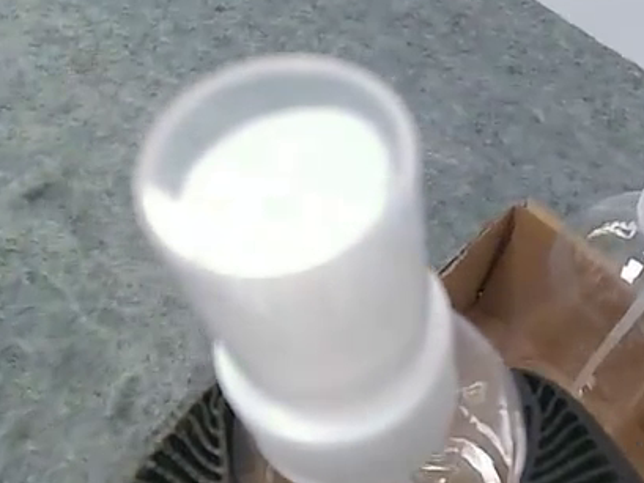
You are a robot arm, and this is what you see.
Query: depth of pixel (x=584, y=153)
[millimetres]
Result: 300 mm
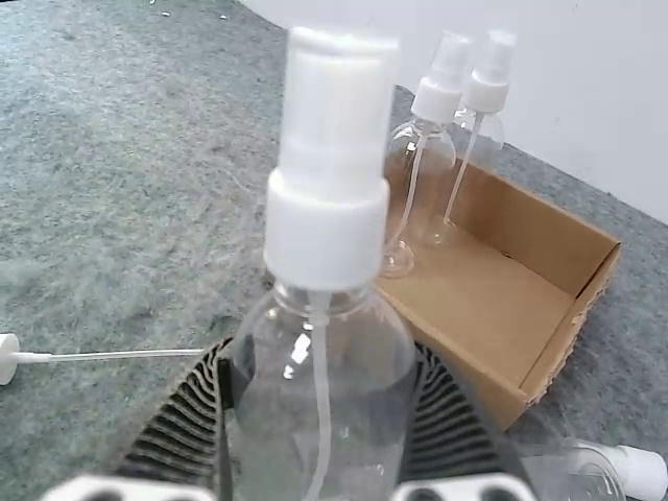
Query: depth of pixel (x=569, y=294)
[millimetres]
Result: 362 mm
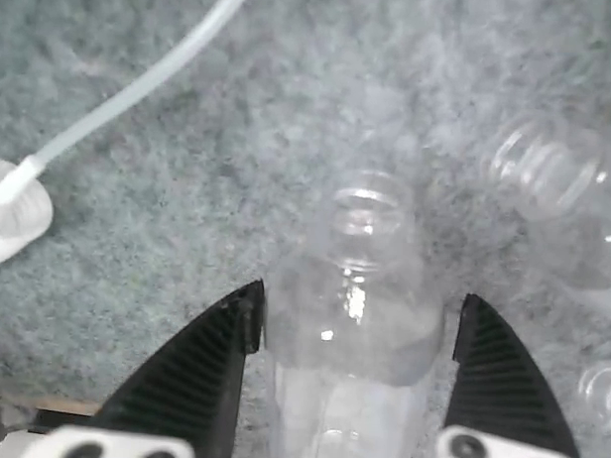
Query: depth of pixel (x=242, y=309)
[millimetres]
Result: 118 mm
